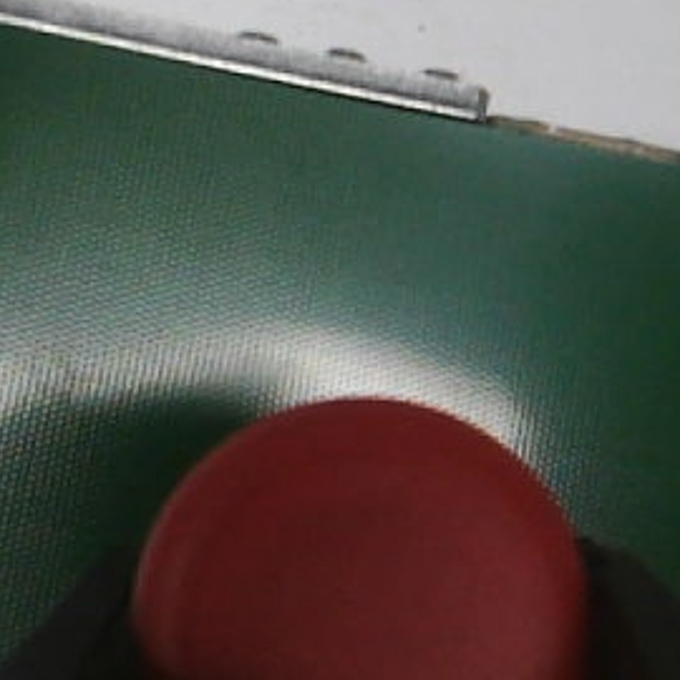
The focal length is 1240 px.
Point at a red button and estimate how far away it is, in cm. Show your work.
Position in the image: (361, 593)
Opposite edges: (139, 638), (583, 638)
Span in pixels = 583 - 139 = 444 px
Actual span ~ 3.5 cm
Distance = focal length * actual span / span in pixels = 1240 * 3.5 / 444 = 9.8 cm
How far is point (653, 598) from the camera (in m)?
0.10
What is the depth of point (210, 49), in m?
0.18
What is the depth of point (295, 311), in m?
0.18
